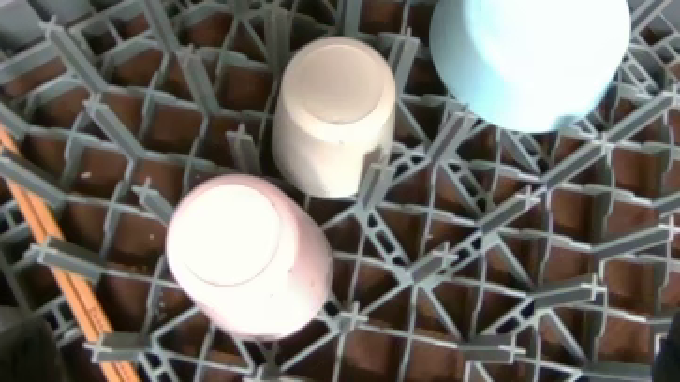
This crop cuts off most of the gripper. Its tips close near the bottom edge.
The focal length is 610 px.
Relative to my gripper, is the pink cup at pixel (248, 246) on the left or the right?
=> Left.
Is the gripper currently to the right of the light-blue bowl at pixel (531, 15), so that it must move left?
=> Nope.
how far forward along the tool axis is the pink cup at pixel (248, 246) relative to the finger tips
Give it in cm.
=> ~14.0 centimetres.
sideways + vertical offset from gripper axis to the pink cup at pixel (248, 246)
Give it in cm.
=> Left: 4.3 centimetres and down: 7.1 centimetres.
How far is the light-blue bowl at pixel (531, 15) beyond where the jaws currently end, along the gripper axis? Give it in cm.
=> ~26.5 centimetres.
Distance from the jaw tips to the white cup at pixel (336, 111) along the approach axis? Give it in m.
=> ~0.207 metres.
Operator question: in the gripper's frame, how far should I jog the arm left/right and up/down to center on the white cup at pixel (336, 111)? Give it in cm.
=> Left: 0.8 centimetres and down: 3.7 centimetres.
